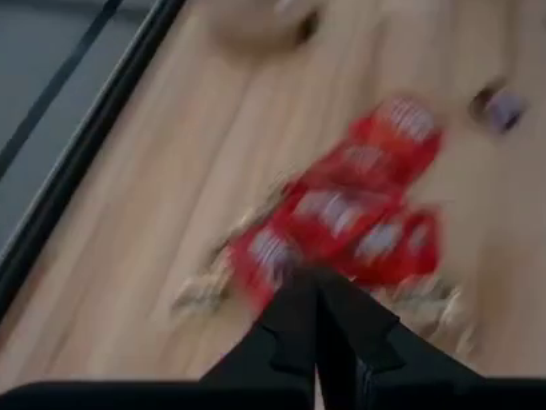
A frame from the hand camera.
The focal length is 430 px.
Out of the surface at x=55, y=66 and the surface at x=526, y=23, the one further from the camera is the surface at x=55, y=66.
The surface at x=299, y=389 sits 3.6 cm from the camera.
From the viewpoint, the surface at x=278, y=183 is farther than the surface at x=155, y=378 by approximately 5.2 cm.
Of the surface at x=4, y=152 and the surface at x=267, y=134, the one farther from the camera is the surface at x=4, y=152.
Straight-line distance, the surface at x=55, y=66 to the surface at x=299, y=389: 208.1 cm.
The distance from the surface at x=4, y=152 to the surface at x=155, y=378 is 160.2 cm.
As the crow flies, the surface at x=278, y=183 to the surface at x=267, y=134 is 7.5 cm.
